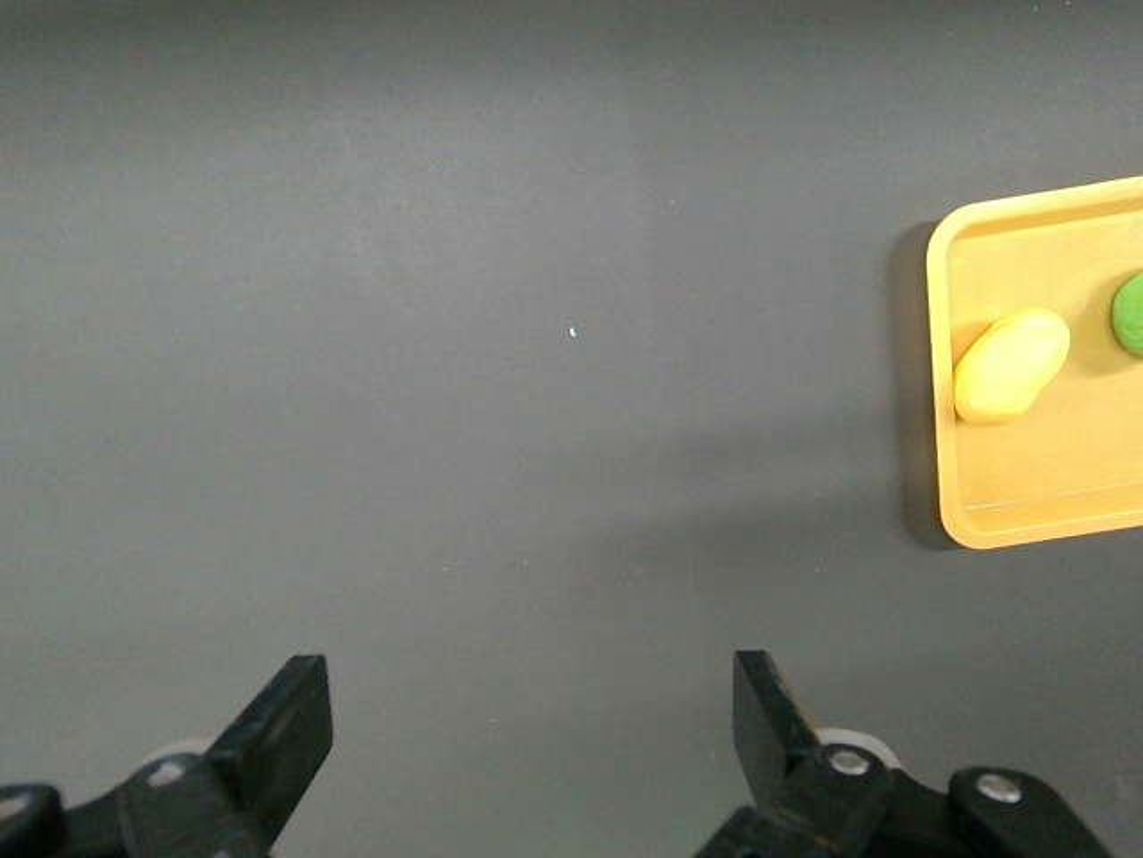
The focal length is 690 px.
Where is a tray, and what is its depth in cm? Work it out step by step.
Position in the image: (1054, 474)
Edge pixels: (1034, 195), (1034, 540)
Apparent size = 540 - 195 = 345 px
Physical size ~ 26.1 cm
Depth = focal length * physical size / apparent size = 690 * 26.1 / 345 = 52.2 cm
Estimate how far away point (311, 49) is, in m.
0.494
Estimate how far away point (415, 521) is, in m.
0.562
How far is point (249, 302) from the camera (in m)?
0.528
